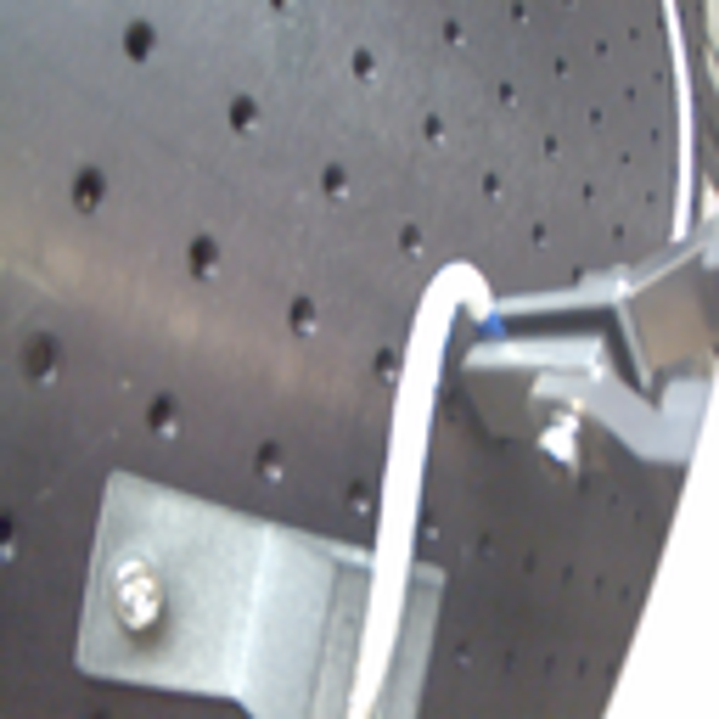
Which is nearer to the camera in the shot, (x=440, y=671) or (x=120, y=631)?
(x=120, y=631)

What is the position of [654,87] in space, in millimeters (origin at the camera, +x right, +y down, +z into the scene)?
(132, -95, 237)

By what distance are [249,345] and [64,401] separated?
3.8 centimetres

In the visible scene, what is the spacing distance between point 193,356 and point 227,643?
0.044m

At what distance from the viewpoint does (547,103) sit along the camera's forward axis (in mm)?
182

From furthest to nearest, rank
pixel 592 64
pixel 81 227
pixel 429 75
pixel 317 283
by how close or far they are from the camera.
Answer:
1. pixel 592 64
2. pixel 429 75
3. pixel 317 283
4. pixel 81 227

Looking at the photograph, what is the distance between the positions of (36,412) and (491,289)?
0.391 feet

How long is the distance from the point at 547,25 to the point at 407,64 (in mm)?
72

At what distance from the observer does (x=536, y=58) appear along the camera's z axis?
0.587 ft

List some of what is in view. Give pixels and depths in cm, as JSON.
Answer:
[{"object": "clip", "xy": [238, 603], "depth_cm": 11.4}]

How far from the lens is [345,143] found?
0.132 meters

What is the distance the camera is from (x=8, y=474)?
8.9 cm

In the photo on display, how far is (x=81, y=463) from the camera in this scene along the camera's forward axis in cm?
9.7

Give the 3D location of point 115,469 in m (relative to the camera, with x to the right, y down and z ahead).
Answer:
(-0.046, 0.014, 0.101)

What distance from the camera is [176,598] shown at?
106 millimetres

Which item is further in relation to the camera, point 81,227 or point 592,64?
point 592,64

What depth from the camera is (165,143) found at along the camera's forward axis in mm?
106

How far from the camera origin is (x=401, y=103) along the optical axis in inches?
5.62
